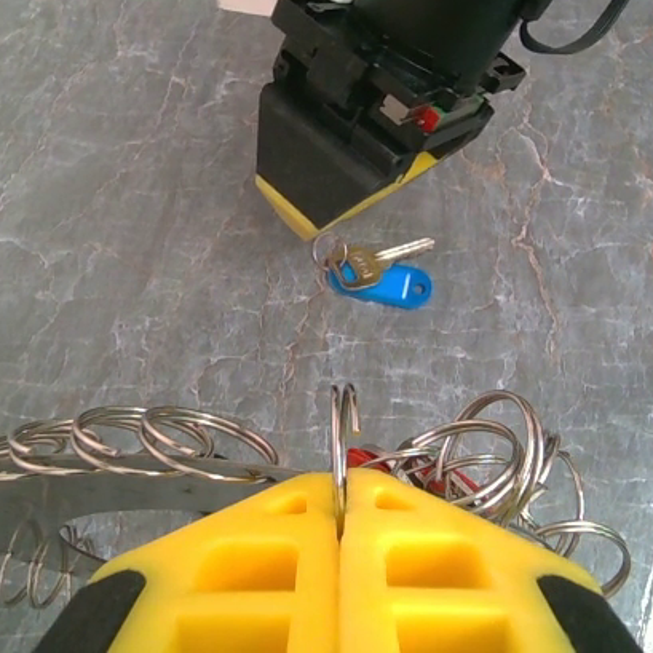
**Which side of the fingers is the silver key at [364, 262] on, and how far over? I need it in inches.**
Right 0.5 in.

**Check the distance from my fingertips to the blue tag at [404, 286].
a. 69.4 in
b. 33.7 in
c. 7.9 in
d. 16.3 in**
c

**If we only count the gripper's forward direction, how far is the silver key at [364, 262] from the fingertips?
a. 16.1 in
b. 23.0 in
c. 11.3 in
d. 7.9 in**
d

